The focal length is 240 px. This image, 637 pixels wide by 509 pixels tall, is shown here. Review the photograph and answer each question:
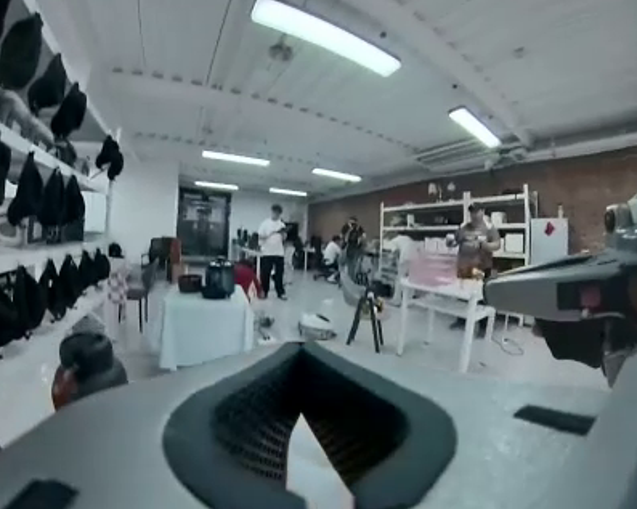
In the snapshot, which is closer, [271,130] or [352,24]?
[352,24]

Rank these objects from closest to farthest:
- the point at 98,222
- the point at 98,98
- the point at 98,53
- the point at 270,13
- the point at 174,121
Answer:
the point at 270,13, the point at 98,53, the point at 98,98, the point at 174,121, the point at 98,222

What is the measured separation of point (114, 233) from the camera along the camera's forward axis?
376.4 cm

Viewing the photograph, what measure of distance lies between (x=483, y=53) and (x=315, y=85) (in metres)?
1.610

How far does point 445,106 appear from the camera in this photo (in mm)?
2320

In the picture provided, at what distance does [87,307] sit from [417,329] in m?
3.264

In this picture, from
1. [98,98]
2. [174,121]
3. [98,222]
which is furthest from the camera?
[98,222]

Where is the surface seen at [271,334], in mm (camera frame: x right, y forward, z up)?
(-505, 2632, -903)

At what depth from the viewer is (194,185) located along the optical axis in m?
4.525

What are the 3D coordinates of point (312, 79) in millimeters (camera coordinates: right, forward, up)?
(-32, 2045, 1735)

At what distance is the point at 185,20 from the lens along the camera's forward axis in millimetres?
1190

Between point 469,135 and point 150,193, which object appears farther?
point 150,193

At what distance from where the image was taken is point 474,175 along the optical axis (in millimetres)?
3466

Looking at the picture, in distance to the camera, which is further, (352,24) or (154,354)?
(154,354)

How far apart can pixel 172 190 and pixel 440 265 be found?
4.792m

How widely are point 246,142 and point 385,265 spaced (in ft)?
11.098

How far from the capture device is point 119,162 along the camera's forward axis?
4.620 feet

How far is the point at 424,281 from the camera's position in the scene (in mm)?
2097

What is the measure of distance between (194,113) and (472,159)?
161.58 inches

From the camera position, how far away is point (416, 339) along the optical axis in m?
2.649

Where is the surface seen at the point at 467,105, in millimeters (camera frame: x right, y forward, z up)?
(1722, 2216, 1613)

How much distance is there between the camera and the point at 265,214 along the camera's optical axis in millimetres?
5164

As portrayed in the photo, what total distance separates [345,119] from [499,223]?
2.552m
